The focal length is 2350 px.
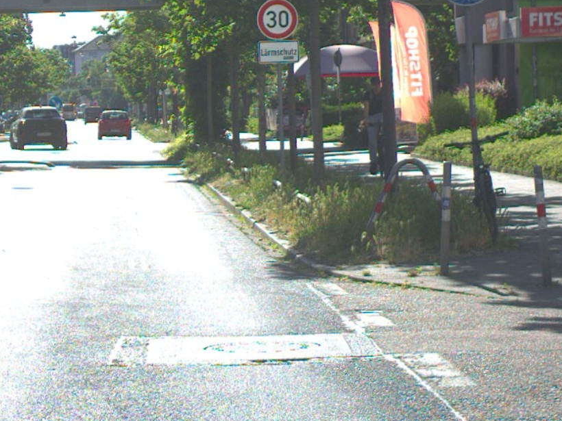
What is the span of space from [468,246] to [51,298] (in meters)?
4.00

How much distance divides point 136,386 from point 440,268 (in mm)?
8708

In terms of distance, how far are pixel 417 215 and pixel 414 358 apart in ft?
31.4

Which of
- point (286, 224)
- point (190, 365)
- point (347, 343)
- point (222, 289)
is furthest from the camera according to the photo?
point (286, 224)

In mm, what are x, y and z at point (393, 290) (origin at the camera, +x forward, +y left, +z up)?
(19080, -909, -643)

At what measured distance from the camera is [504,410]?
1101 centimetres

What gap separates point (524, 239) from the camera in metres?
22.9

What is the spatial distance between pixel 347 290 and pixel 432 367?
249 inches

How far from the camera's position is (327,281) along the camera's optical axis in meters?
20.1

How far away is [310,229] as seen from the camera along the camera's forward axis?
27076mm

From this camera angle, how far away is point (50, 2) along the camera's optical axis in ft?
235

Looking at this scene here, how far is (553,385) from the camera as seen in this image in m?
11.9

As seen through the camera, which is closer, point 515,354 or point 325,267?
point 515,354

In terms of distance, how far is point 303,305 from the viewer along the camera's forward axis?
1749cm

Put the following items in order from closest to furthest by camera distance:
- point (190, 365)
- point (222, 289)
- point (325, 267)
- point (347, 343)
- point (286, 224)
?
point (190, 365) < point (347, 343) < point (222, 289) < point (325, 267) < point (286, 224)

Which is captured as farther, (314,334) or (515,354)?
(314,334)

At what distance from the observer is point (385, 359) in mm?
13315

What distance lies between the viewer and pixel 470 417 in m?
10.9

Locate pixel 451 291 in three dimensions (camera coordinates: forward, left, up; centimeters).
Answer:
(1922, -138, -66)

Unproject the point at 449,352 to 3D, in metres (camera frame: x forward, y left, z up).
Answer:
(13.42, -0.95, -0.80)

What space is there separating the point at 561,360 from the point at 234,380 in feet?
5.96

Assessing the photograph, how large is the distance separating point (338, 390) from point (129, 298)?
6386 mm

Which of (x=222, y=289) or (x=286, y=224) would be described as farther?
(x=286, y=224)
